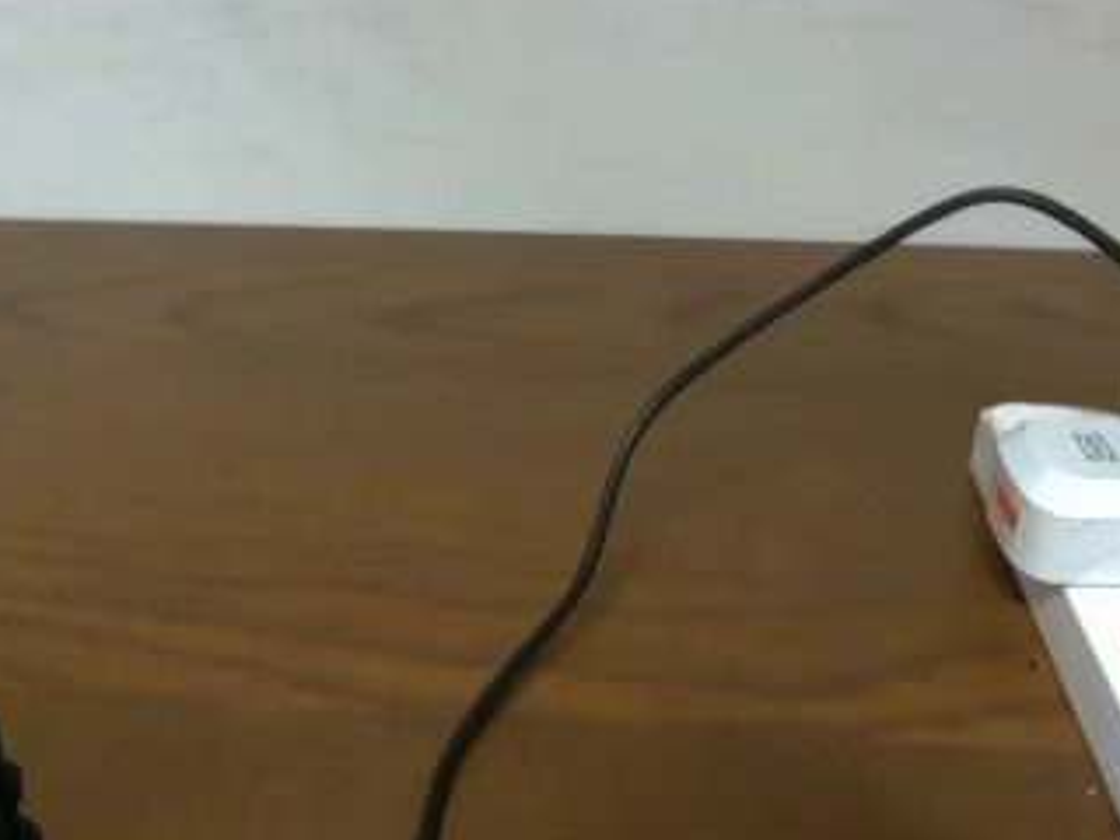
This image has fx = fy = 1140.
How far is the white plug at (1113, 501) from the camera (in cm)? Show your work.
Real size ≈ 5.0 cm
Opposite edges: (1113, 414), (1113, 582)
Apparent size = 582 - 414 = 168 px
Distance from the camera = focal length * real size / apparent size = 1140 * 5.0 / 168 = 33.9 cm
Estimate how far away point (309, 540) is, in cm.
38.9
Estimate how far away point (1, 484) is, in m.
0.415
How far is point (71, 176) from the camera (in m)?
0.616
